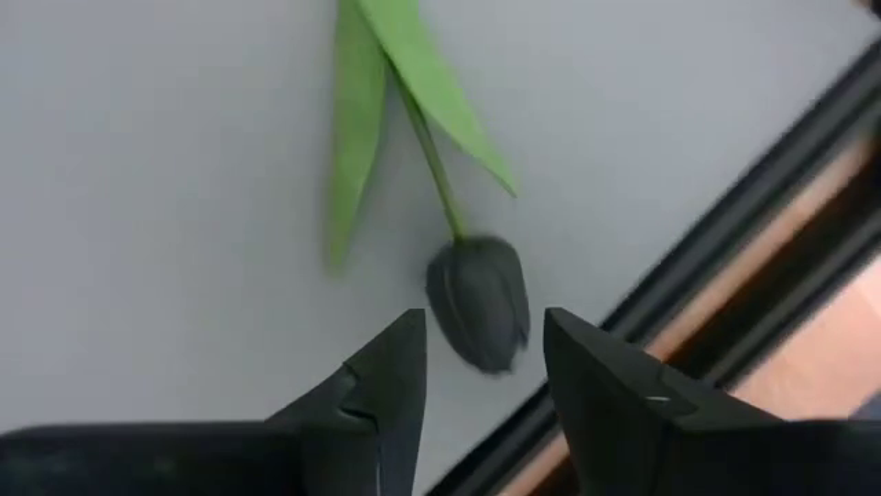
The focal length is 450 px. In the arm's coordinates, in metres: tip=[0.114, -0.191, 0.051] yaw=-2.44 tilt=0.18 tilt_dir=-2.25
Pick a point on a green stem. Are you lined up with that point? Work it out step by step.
Green stem: pixel (415, 112)
Going straight down, the gripper lands at: (455, 272)
Gap right in the picture ~ -0.011 m
Gap up in the picture ~ 0.049 m
Picture right, in the arm's axes = (cos(yaw), sin(yaw)) = (cos(-2.44), sin(-2.44)) = (-0.764, -0.645)
Picture up, in the arm's axes = (-sin(yaw), cos(yaw)) = (0.645, -0.764)
Move = gap right * picture right + gap up * picture up = -0.011 * (-0.764, -0.645) + 0.049 * (0.645, -0.764) = (0.040, -0.030) m
Goal = tip + move = (0.114, -0.191) + (0.040, -0.030) = (0.154, -0.221) m
Distance to move = sqrt(0.040**2 + (-0.030)**2) = 0.050 m
Lined up (within 0.02 m)? 0.050 >= 0.02, so no
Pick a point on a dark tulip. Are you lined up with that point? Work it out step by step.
Dark tulip: pixel (475, 288)
Going straight down, the gripper lands at: (455, 272)
Gap right in the picture ~ 0.005 m
Gap up in the picture ~ -0.005 m
Picture right, in the arm's axes = (cos(yaw), sin(yaw)) = (cos(-2.44), sin(-2.44)) = (-0.764, -0.645)
Picture up, in the arm's axes = (-sin(yaw), cos(yaw)) = (0.645, -0.764)
Move = gap right * picture right + gap up * picture up = 0.005 * (-0.764, -0.645) + (-0.005) * (0.645, -0.764) = (-0.007, 0.001) m
Goal = tip + move = (0.114, -0.191) + (-0.007, 0.001) = (0.107, -0.190) m
Distance to move = sqrt((-0.007)**2 + 0.001**2) = 0.007 m
Lined up (within 0.02 m)? 0.007 < 0.02, so yes
